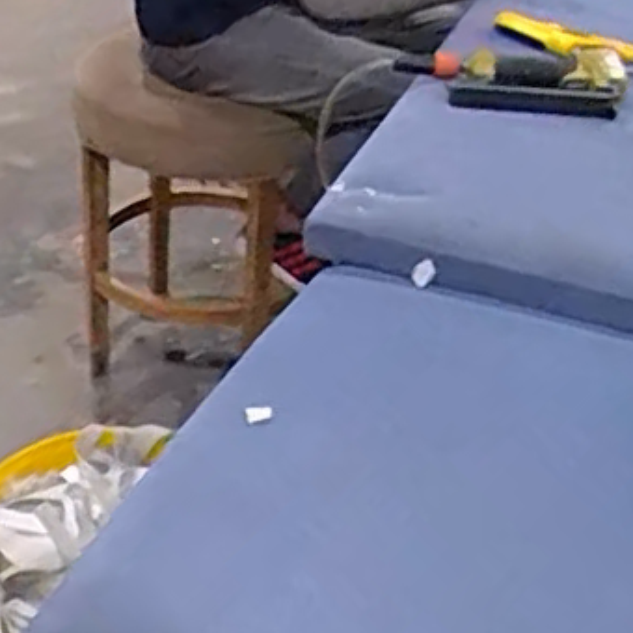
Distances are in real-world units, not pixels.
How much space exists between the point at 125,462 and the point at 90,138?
66.4 centimetres

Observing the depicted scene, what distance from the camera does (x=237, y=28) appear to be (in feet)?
5.283

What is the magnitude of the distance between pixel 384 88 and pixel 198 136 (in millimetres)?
476

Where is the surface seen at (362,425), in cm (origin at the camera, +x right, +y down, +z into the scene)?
(3.4, 8.2, 82.6)

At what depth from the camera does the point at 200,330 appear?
6.979ft

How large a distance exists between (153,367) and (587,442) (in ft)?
4.742

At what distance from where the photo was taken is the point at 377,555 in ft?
2.341

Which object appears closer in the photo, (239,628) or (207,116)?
(239,628)

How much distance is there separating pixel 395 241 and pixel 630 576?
38.6cm

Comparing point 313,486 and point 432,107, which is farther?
point 432,107

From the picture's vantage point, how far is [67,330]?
211.0cm

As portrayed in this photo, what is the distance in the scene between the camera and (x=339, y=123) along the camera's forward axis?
4.569ft

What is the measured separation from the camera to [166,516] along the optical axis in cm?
70.1

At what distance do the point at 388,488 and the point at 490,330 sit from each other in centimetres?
20.3

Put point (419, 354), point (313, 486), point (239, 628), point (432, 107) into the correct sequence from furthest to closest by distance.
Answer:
point (432, 107) → point (419, 354) → point (313, 486) → point (239, 628)

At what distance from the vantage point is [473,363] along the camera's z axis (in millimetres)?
889

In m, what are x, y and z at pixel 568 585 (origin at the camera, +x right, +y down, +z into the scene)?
(0.157, 0.167, 0.694)

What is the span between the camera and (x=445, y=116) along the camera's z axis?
123.2 centimetres

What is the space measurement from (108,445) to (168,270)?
3.541 ft

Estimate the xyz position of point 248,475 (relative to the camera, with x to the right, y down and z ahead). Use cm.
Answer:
(-4.7, 11.0, 75.1)

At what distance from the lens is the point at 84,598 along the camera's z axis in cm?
63.3

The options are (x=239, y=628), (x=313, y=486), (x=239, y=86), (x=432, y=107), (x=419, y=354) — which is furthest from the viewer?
(x=239, y=86)

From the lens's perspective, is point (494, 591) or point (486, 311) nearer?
point (494, 591)
